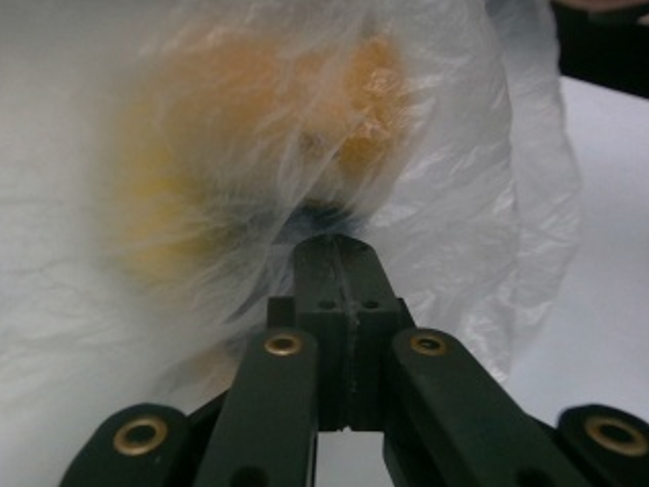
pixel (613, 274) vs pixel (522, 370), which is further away Pixel (613, 274).
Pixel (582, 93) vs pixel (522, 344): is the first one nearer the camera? No.
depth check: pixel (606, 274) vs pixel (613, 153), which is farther Pixel (613, 153).
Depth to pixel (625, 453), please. 55 millimeters.
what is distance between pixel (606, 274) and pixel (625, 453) 232 millimeters.
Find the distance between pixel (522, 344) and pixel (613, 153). 214 millimeters.
